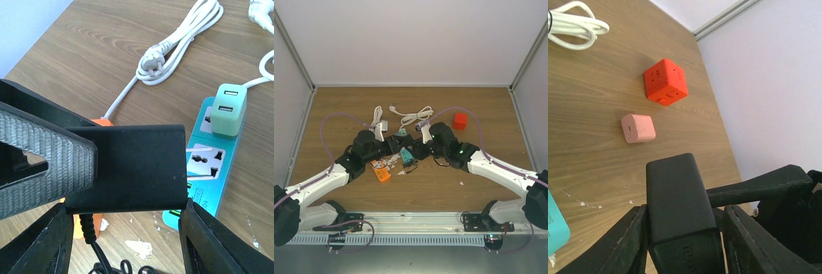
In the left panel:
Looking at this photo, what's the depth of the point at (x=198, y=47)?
35.2 cm.
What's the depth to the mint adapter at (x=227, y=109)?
21.3 cm.
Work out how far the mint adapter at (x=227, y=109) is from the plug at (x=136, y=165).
15.7 cm.
